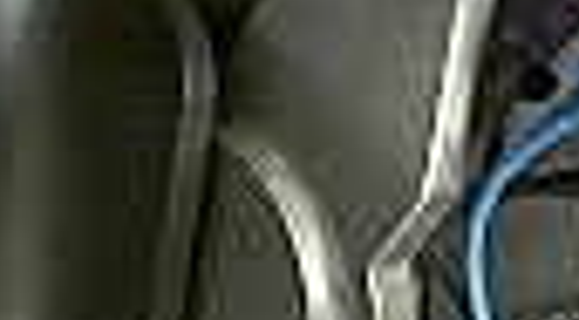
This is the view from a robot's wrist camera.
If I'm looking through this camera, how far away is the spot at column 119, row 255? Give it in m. 0.164 metres, roughly.
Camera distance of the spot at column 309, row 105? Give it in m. Depth: 0.150 metres.
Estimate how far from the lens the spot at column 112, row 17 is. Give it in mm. 157 millimetres.
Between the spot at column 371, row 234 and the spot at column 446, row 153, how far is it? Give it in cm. Somewhere around 2.5 centimetres.
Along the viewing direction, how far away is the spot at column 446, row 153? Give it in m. 0.136 metres or so.
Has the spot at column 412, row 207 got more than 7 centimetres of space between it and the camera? yes
